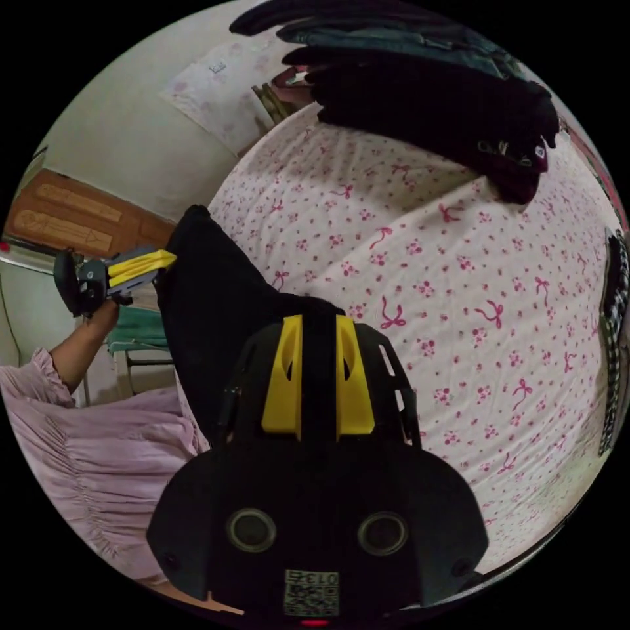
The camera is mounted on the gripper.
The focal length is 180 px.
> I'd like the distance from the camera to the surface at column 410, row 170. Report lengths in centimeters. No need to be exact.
23
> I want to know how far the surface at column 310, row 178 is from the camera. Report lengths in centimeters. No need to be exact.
30
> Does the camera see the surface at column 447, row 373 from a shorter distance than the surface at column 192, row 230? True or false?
True
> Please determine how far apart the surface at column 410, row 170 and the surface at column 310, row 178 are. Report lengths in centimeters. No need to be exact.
19
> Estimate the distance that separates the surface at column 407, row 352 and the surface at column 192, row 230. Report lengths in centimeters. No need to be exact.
49
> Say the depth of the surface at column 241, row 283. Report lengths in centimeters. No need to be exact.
27
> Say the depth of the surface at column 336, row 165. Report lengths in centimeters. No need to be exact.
29
